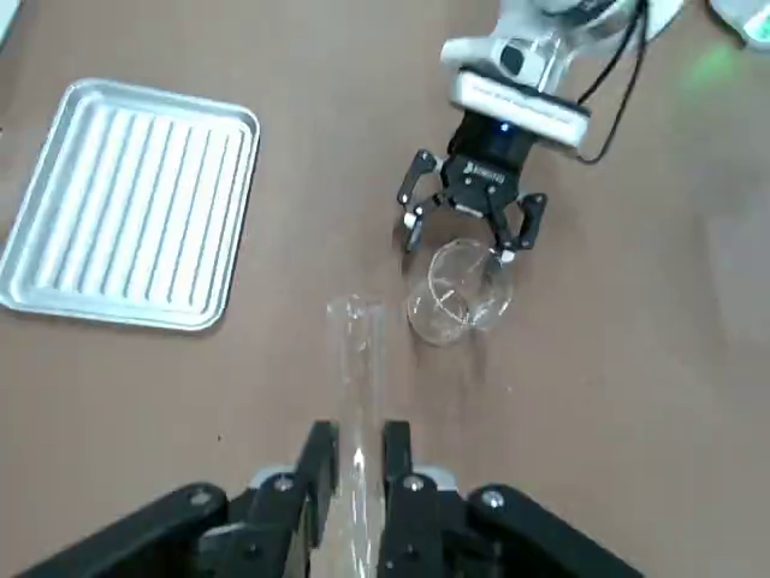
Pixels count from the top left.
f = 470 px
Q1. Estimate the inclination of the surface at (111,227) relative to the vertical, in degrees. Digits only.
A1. 89

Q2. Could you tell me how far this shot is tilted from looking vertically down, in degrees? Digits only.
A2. 22

